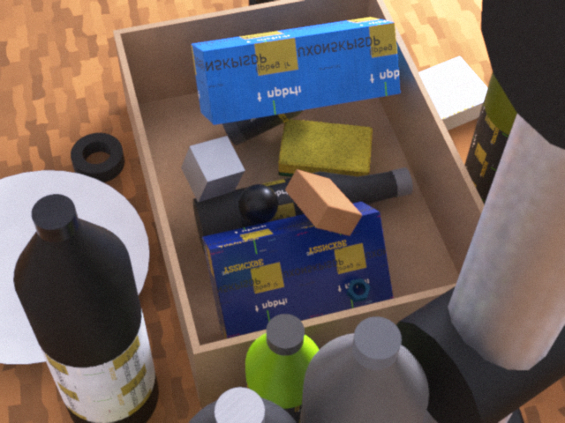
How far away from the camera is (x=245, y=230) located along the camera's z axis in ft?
2.958

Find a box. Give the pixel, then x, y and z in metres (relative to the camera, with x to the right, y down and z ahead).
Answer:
(323, 203), at (0.038, -0.008, 0.850)

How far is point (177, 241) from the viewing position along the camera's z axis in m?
0.989

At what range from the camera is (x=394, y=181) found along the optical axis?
0.986 meters

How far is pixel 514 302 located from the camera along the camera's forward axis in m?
0.580

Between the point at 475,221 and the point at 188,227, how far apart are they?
307 millimetres

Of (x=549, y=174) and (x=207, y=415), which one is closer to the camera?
(x=549, y=174)

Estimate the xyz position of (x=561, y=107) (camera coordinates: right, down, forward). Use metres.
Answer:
(0.126, -0.047, 0.420)

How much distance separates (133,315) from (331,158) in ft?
1.209

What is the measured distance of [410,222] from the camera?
1008 mm

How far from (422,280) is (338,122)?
0.229m

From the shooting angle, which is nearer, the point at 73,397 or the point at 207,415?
the point at 207,415

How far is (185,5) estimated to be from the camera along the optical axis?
47.20 inches

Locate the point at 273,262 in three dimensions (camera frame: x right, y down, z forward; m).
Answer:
(-0.009, 0.048, 0.867)

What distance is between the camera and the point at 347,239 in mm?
878

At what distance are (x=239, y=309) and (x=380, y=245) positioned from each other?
0.484 ft

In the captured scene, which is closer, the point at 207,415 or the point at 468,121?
the point at 207,415

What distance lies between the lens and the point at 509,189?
1.701 feet
